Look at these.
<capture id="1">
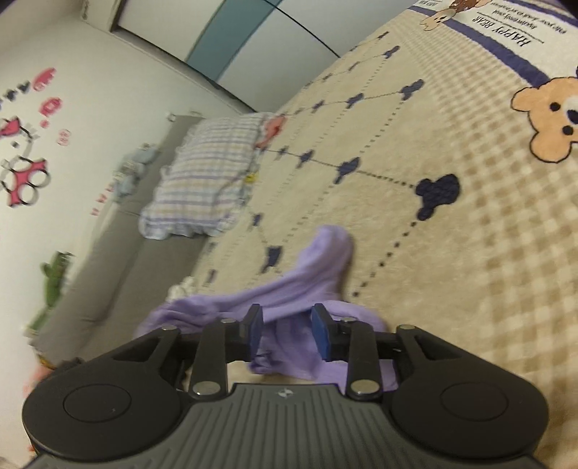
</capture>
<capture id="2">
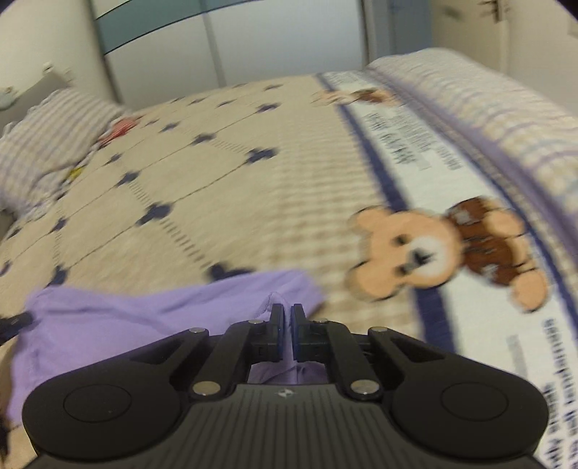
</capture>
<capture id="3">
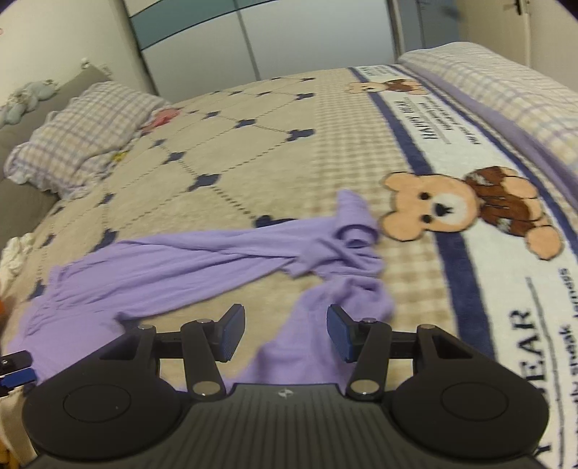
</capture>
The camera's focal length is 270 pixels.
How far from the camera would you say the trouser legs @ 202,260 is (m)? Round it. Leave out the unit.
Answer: 0.30
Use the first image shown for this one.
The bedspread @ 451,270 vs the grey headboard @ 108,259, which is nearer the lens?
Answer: bedspread
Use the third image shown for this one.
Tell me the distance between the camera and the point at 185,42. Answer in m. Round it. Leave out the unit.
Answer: 1.31
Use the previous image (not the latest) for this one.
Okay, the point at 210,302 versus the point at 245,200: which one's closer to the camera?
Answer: point at 210,302
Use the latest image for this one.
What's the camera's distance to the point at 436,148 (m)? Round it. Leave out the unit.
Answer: 0.37
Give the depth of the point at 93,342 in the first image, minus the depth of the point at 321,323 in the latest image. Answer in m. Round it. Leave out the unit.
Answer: 0.49
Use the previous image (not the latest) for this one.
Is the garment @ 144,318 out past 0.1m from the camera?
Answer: yes
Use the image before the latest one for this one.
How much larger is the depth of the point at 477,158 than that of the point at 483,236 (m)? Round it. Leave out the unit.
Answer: 0.12
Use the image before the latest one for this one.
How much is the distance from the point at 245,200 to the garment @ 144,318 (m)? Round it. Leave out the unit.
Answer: 0.21
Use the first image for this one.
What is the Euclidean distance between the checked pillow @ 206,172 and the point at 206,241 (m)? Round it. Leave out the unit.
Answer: 0.27
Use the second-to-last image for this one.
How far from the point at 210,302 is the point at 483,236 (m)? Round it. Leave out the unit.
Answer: 0.31
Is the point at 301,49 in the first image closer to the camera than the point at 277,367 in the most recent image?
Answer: no
